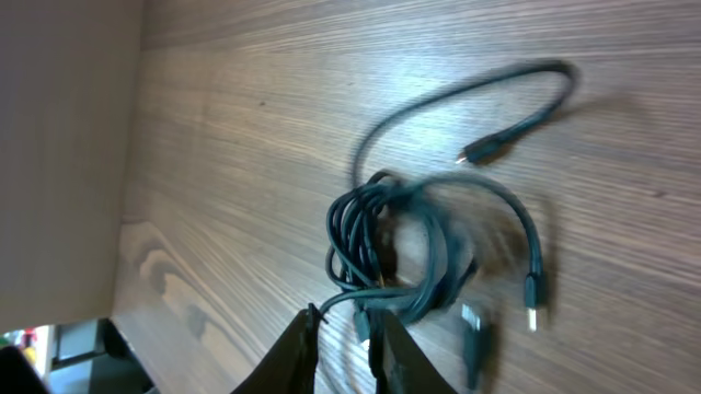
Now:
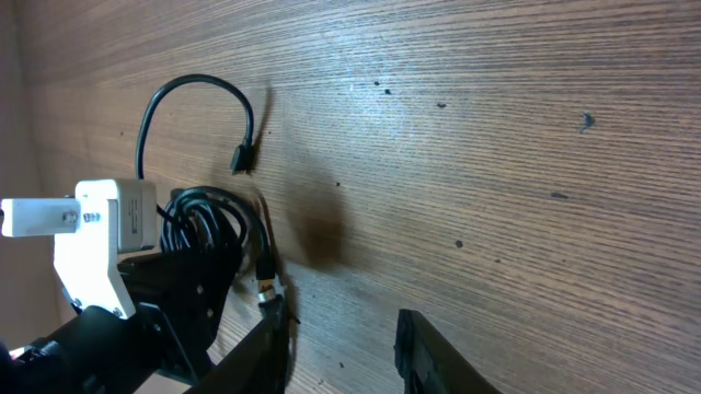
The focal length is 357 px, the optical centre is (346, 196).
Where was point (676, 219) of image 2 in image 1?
out of view
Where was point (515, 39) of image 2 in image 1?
out of view
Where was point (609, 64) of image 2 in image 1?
out of view
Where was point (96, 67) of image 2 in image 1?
[246, 29]
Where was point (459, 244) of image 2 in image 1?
out of view
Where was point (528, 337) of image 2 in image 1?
out of view
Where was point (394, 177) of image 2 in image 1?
out of view
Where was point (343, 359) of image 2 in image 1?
out of view
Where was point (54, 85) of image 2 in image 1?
[179, 49]
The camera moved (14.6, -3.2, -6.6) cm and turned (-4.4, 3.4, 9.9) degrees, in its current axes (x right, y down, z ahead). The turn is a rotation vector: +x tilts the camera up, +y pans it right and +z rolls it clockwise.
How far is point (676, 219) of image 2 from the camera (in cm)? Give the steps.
In image 1: out of view, so can't triangulate
Depth by eye ≈ 14.5 cm
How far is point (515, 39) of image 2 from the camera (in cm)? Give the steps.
In image 1: out of view, so can't triangulate
Depth by eye ≈ 16.9 cm
